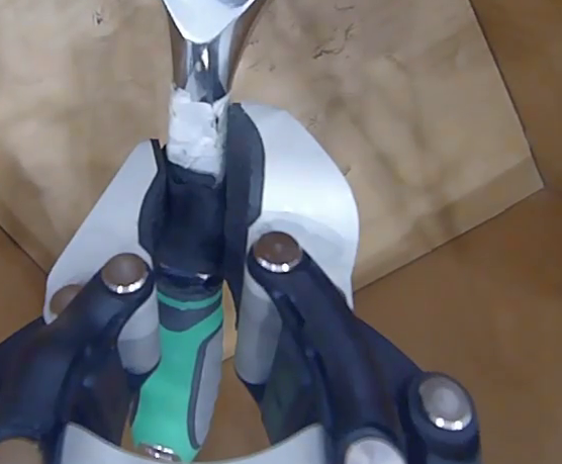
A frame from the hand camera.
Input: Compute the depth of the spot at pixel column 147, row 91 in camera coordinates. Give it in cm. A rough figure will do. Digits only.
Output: 19
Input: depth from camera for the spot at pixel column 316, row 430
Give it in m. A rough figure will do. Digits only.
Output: 0.07
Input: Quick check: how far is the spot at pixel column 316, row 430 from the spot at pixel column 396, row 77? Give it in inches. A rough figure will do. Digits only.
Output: 6
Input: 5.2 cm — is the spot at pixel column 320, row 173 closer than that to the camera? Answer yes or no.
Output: no
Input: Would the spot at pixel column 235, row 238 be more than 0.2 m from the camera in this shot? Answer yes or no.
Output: no
